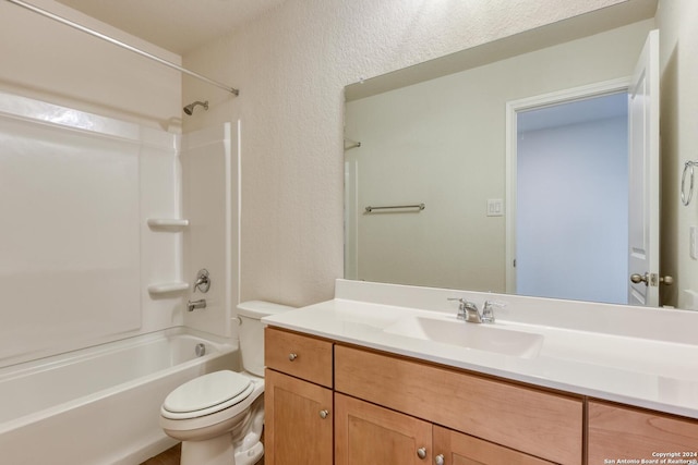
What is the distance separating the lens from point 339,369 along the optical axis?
41.4 inches

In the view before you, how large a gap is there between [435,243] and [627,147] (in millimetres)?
720

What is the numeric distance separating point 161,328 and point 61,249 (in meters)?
0.81

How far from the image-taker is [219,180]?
7.18ft

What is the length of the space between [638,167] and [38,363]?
9.52ft

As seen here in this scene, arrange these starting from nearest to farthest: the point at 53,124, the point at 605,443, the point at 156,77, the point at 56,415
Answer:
the point at 605,443 → the point at 56,415 → the point at 53,124 → the point at 156,77

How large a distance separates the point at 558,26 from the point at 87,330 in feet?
9.24

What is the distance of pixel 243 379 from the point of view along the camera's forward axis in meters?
1.59

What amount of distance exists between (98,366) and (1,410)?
43 centimetres

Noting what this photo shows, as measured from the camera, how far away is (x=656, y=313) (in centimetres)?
99

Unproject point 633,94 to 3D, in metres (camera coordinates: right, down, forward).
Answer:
(0.92, -0.45, 1.06)

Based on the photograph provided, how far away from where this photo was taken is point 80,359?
6.32 feet

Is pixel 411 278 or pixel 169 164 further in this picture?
pixel 169 164

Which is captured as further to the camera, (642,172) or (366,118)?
(366,118)

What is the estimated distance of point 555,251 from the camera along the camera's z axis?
1150 mm

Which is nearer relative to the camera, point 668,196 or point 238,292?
point 668,196

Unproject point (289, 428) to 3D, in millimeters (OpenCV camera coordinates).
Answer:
(-216, 714, 1184)

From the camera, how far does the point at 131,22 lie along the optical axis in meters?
2.09

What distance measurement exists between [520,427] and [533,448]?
45mm

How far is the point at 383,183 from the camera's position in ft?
5.20

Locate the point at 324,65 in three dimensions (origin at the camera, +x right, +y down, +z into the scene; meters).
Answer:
(-0.13, -0.88, 1.72)

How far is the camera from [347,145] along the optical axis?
1656mm

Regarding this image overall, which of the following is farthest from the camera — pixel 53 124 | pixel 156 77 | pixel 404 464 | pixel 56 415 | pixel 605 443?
pixel 156 77
